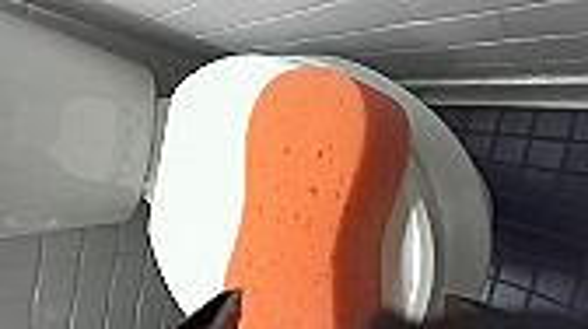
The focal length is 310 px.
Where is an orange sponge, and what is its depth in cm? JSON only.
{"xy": [330, 138], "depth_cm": 19.2}
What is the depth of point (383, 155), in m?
0.194
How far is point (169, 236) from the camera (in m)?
0.476
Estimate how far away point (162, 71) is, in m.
0.745
